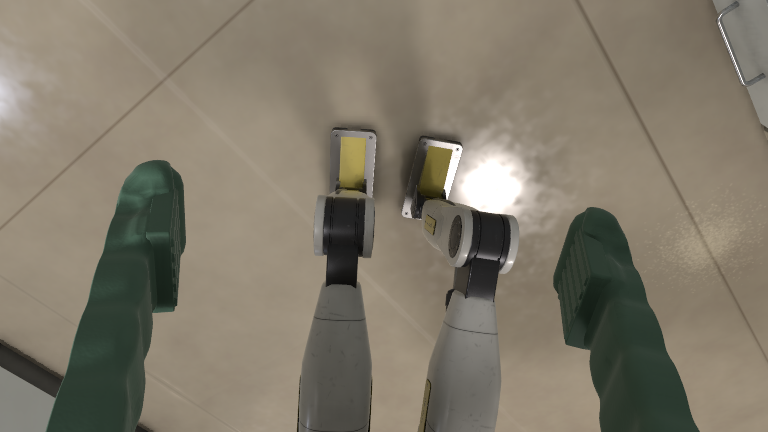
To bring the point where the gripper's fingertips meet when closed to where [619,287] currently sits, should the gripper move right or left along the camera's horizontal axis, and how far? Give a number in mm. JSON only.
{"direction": "right", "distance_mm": 65}

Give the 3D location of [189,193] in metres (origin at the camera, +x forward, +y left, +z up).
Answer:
(1.320, 0.490, 0.057)

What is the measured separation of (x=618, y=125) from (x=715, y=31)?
26.6 cm

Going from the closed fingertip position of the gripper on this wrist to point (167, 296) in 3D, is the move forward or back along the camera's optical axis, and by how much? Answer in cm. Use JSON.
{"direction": "back", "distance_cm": 3.7}

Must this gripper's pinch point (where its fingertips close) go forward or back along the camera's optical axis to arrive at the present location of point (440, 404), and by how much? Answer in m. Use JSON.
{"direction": "forward", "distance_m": 0.577}

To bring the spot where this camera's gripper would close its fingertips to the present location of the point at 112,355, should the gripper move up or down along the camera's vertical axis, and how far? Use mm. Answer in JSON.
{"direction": "down", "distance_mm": 22}

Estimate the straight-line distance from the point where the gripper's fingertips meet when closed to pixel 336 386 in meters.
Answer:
0.607

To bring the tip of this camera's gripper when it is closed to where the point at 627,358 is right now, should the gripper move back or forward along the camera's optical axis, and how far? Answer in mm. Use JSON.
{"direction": "back", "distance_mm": 61}

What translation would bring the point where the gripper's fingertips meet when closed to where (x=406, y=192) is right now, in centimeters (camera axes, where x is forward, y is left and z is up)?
(112.5, -5.8, 6.2)

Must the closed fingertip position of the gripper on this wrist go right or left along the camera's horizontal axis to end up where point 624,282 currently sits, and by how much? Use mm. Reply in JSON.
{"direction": "right", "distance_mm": 67}

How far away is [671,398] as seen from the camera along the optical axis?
10.5 centimetres

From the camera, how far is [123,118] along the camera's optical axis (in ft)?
3.967

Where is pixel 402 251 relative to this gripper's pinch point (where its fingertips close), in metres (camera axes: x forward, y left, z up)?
(1.253, -0.052, -0.093)

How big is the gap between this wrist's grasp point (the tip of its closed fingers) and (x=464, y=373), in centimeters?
62.9

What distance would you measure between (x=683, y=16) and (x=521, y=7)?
0.346 meters

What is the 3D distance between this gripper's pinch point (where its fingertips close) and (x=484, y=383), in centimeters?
64.2

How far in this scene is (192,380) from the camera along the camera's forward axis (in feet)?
5.583

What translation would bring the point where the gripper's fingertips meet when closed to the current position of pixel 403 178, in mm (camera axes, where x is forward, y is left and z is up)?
(1129, -50, 97)

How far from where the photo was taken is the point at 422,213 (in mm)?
1148

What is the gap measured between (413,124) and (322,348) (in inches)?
25.59
